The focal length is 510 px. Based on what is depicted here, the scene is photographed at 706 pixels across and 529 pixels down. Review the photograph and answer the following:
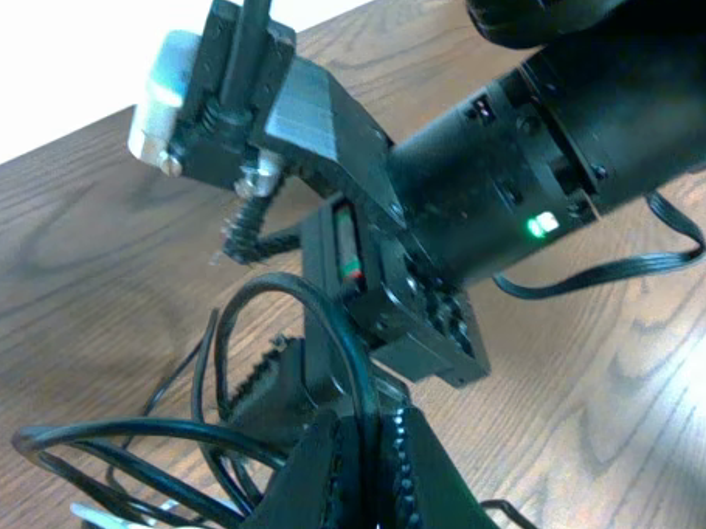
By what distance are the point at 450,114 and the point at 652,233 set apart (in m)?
0.561

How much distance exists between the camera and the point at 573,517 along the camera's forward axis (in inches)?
16.28

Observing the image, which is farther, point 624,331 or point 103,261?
point 624,331

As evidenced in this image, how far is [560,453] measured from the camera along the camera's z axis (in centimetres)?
43.9

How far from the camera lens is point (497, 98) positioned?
154mm

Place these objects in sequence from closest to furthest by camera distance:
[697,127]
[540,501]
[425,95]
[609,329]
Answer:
[697,127] → [540,501] → [609,329] → [425,95]

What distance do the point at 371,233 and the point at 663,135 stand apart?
0.283ft

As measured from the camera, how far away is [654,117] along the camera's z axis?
133mm

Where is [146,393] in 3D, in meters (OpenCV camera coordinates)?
(-0.157, 0.098, 0.389)

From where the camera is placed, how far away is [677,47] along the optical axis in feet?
0.415

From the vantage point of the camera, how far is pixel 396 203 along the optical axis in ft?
0.538

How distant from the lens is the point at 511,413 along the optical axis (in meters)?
0.448

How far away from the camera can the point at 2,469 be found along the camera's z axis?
0.344 m

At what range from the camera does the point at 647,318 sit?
21.31 inches

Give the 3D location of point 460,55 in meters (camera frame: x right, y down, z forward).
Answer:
(0.154, -0.300, 0.711)

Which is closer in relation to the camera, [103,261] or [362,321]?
[362,321]

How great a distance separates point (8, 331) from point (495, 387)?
0.403 meters

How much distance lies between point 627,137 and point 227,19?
11.4cm

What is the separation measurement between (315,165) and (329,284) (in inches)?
1.43

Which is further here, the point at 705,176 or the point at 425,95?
the point at 705,176

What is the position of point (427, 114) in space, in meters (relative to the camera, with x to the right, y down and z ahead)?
(0.094, -0.190, 0.629)

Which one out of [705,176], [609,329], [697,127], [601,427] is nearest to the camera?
[697,127]

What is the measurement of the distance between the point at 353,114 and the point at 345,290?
0.067 m
